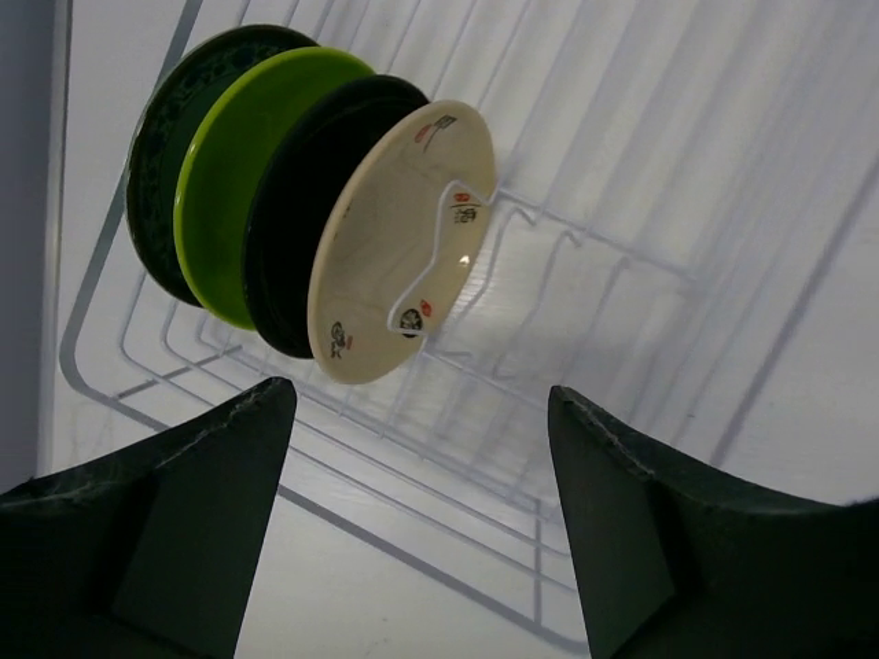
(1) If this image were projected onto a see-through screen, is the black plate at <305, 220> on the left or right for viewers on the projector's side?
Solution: left
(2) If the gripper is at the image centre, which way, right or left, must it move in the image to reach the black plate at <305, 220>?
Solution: left
